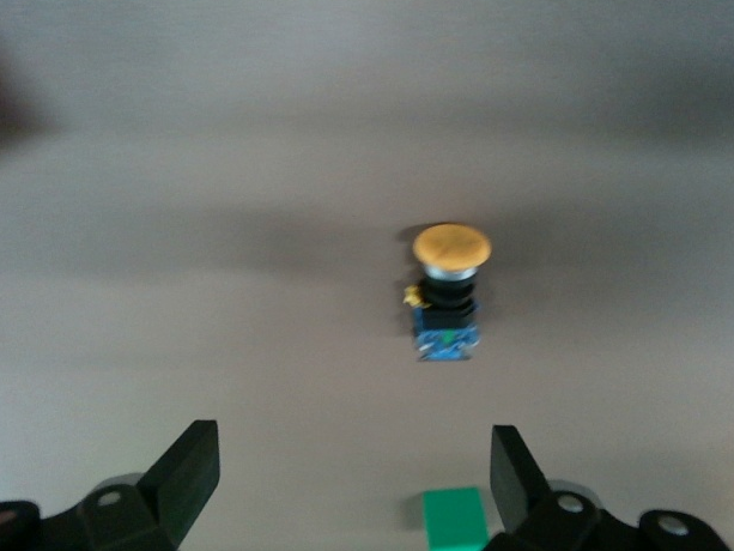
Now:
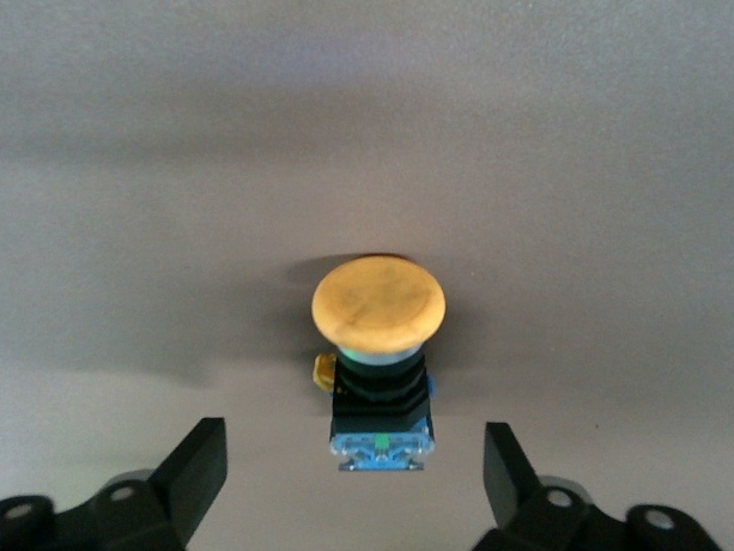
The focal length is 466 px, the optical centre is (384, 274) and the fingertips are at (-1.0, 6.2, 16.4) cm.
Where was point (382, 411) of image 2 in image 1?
[449, 314]
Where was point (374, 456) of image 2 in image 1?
[441, 349]
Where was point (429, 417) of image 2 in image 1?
[476, 321]
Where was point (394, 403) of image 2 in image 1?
[457, 309]
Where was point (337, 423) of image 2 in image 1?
[421, 324]
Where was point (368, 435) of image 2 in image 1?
[440, 332]
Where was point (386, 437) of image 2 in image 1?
[450, 334]
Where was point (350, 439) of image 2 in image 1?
[429, 335]
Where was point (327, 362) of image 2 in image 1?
[414, 290]
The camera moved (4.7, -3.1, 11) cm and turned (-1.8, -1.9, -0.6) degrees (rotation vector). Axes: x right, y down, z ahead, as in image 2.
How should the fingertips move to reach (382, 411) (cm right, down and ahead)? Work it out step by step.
In image 1: (449, 314)
Lens distortion: small
Corrected for the turn = (449, 314) rotated by (1.8, 1.9, 0.6) degrees = (464, 300)
Shift in y = 300 - 411 = -111 px
Pixels from centre = 300 - 274 = 26 px
Depth = (focal length * move down - pixels from centre * move ahead) / shift = (466 * (-3.1) - 26 * 11) / (-111) = (-1444.6 - 286) / (-111) = -1730.6 / (-111) = 15.6 cm
Right of the camera = (x - centre x) * depth / focal length = (382 - 384) * 15.6 / 466 = -0.1 cm
Down from the camera = (y - centre y) * depth / focal length = (411 - 274) * 15.6 / 466 = 4.6 cm
From the fingertips = (right, down, depth) - fingertips = (-0.1, 4.6, 15.6) - (-1.0, 6.2, 16.4) = (0.9, -1.6, -0.8) cm
Between the fingers? maybe
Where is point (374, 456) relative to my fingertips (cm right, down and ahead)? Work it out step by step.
In image 1: (441, 349)
Lens distortion: small
Corrected for the turn = (441, 349) rotated by (1.8, 1.9, 0.6) degrees = (456, 335)
Shift in y = 335 - 456 = -121 px
Pixels from centre = 335 - 274 = 61 px
Depth = (focal length * move down - pixels from centre * move ahead) / shift = (466 * (-3.1) - 61 * 11) / (-121) = (-1444.6 - 671) / (-121) = -2115.6 / (-121) = 17.5 cm
Right of the camera = (x - centre x) * depth / focal length = (374 - 384) * 17.5 / 466 = -0.4 cm
Down from the camera = (y - centre y) * depth / focal length = (456 - 274) * 17.5 / 466 = 6.8 cm
From the fingertips = (right, down, depth) - fingertips = (-0.4, 6.8, 17.5) - (-1.0, 6.2, 16.4) = (0.6, 0.6, 1.1) cm
Between the fingers? maybe
